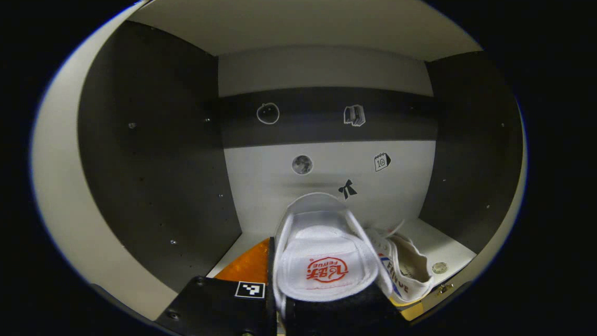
distance from camera to pixel (170, 139) (centimetres)? Leave out the unit. 15.5
distance from camera to pixel (255, 177) (centimetres)? Leave out the unit. 32.4
distance from camera to pixel (336, 114) (centimetres)? Leave out the unit. 27.9
distance from camera to pixel (187, 247) (centimetres)? Leave out the unit. 16.5
distance from camera to pixel (161, 111) (centimetres)? Leave out the unit. 13.3
